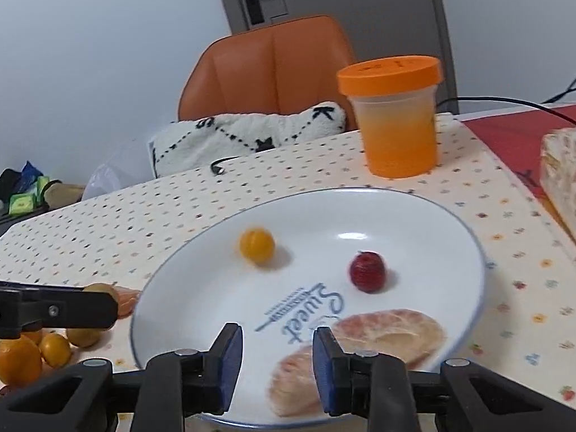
Query: Should the smaller orange fruit near <256, 244> go down or up in the frame in order to reach the small round orange fruit near <15, 358>?
Result: Down
Query: If we moved the small round orange fruit near <15, 358> instead of the camera, which way sideways would it need to go to be horizontally centred in the photo?
Result: Right
Query: Keeping the small round orange fruit near <15, 358> where it is, which way must the smaller orange fruit near <256, 244> be moved to reach it, right or left?
Result: Left
Query: In the wrist camera image, which vertical direction is the red berry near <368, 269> from the small round orange fruit near <15, 358>? Reply with down or up.
Result: Up
